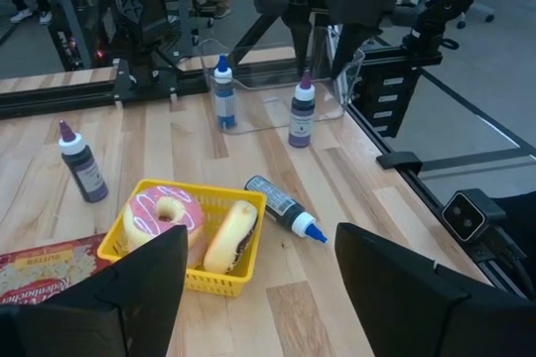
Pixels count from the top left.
Query: Which side of the gripper, from the camera's view, would an incorrect description put the pink frosted donut on, right or left?
Result: right
Query: Suppose a hand presses on the camera-view right side of the pink frosted donut and shoves it sideways; will the pink frosted donut go toward the gripper or away from the gripper?
Result: away from the gripper
